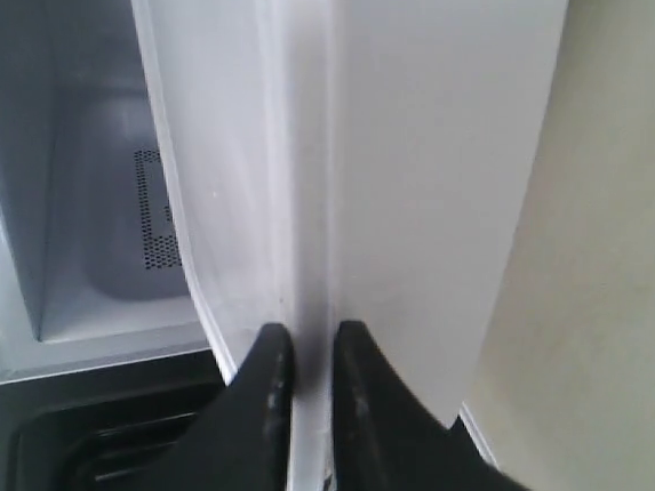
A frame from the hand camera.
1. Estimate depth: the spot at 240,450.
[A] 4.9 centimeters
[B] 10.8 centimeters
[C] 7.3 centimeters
[C] 7.3 centimeters
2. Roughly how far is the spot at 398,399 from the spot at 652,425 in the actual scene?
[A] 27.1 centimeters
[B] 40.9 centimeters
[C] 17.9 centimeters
[C] 17.9 centimeters
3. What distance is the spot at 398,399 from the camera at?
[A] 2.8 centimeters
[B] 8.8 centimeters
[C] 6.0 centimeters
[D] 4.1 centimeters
[B] 8.8 centimeters
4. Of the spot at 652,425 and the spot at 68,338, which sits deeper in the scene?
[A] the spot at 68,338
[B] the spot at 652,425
[A] the spot at 68,338
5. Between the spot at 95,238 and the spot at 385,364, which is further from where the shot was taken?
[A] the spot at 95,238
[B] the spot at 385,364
[A] the spot at 95,238
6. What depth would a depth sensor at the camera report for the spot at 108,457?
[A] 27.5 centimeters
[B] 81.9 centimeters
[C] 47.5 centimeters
[A] 27.5 centimeters
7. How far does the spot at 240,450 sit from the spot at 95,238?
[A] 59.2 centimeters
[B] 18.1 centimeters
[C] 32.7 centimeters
[C] 32.7 centimeters
